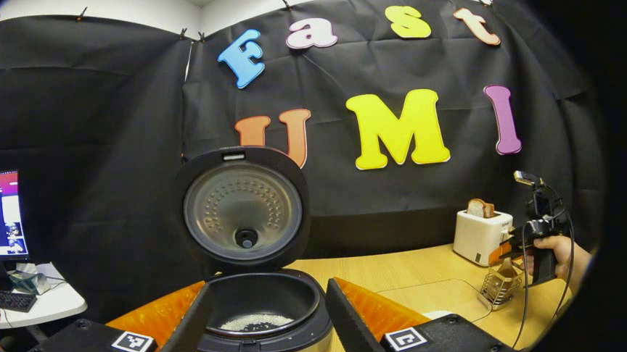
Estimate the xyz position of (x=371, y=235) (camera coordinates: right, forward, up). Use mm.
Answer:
(196, 717, -215)

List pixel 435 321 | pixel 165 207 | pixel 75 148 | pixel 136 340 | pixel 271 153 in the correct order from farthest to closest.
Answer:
pixel 165 207 → pixel 75 148 → pixel 271 153 → pixel 435 321 → pixel 136 340

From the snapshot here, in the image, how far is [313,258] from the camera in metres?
0.76

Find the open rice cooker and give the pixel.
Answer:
(262, 330)

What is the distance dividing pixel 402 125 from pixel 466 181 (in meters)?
0.28

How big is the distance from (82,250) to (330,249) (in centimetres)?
90.5

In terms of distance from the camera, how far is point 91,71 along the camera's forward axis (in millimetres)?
482

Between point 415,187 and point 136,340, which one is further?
point 415,187

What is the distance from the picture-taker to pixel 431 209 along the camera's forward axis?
0.67 m

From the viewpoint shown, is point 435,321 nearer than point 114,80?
Yes

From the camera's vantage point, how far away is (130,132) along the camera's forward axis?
2.201 feet

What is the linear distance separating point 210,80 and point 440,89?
913 mm

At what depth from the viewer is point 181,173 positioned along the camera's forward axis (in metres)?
0.30

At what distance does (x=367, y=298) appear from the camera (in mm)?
116

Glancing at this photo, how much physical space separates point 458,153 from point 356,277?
0.52 meters

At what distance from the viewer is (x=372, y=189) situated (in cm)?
71.6

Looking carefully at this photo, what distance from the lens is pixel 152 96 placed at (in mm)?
748

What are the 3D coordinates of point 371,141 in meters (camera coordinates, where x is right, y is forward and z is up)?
(0.186, 0.715, 0.123)
